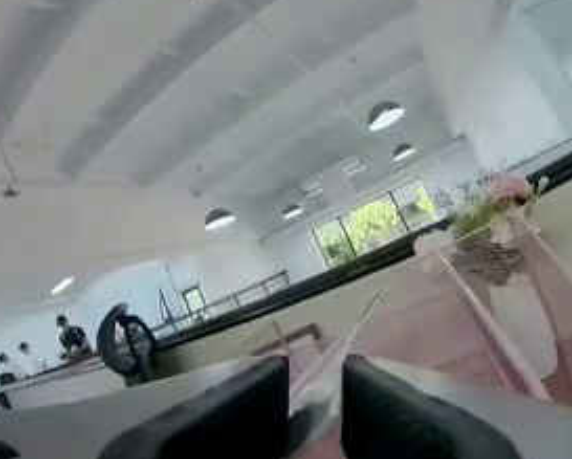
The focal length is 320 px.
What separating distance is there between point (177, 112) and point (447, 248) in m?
4.25

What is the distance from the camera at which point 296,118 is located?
16.257ft

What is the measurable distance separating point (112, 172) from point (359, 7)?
13.947ft

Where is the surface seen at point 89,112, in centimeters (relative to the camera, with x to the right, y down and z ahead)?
(-235.8, -133.4, 331.7)

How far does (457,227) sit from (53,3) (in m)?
3.12

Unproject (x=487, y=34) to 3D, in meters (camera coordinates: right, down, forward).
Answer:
(1.750, -1.701, 2.140)

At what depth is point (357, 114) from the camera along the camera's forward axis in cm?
522.2

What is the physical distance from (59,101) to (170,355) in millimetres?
3432

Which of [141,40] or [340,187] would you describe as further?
[340,187]

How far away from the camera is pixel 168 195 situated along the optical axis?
5.71 metres

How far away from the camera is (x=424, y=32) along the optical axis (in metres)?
3.73

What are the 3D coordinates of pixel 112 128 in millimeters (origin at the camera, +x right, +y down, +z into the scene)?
(-2298, -1271, 3790)

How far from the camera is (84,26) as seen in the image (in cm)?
214.0

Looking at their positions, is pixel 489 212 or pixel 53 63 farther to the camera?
pixel 53 63

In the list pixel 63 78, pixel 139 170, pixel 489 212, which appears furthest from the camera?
pixel 139 170

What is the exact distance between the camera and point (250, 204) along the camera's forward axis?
608.5 centimetres

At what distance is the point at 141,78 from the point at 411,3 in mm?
3479

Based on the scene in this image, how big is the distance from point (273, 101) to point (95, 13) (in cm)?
272.6

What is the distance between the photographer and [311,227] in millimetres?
5861

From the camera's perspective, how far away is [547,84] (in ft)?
7.01

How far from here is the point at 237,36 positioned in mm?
3116

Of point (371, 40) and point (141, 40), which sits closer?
point (141, 40)

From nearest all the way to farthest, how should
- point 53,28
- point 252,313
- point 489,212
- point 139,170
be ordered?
point 489,212 < point 252,313 < point 53,28 < point 139,170
